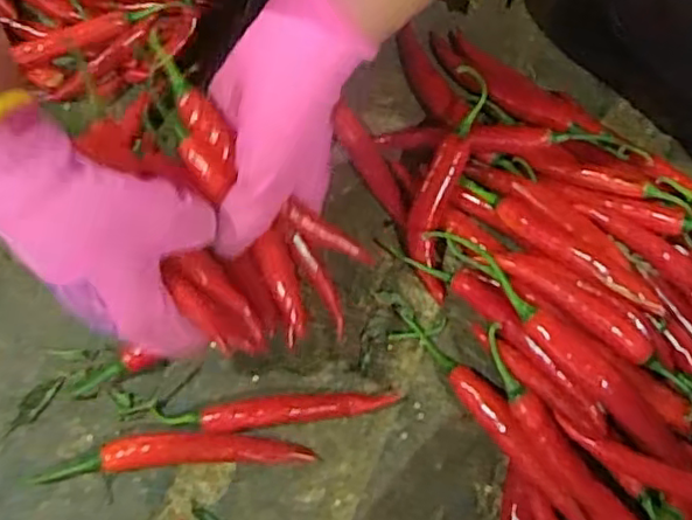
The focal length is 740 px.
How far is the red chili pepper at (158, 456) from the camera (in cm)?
46.0
